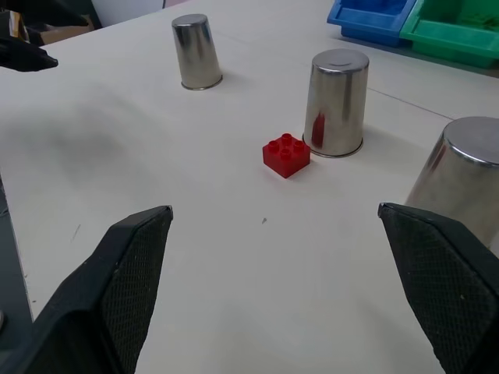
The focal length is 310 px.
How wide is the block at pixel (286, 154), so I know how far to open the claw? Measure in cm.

Somewhere near 4.0 cm.

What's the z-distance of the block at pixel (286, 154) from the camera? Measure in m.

I'd say 0.267 m.

